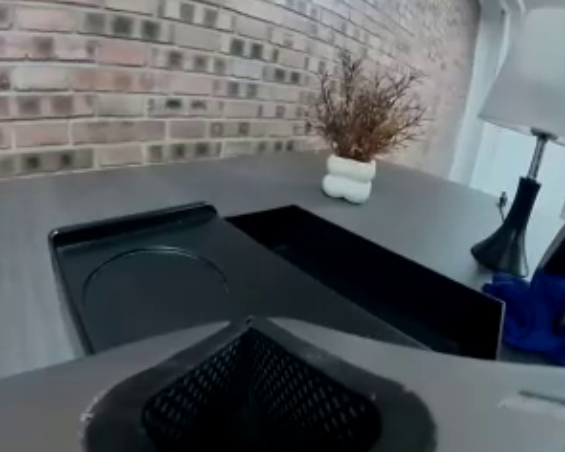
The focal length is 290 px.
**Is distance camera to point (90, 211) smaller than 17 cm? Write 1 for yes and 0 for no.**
0

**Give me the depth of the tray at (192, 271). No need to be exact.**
18 cm

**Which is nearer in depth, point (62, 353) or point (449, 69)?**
point (62, 353)

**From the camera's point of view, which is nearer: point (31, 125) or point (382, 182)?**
point (31, 125)

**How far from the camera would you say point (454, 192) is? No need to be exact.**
77 cm

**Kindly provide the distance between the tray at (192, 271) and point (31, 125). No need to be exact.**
56 cm

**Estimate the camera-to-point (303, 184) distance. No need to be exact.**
61 cm

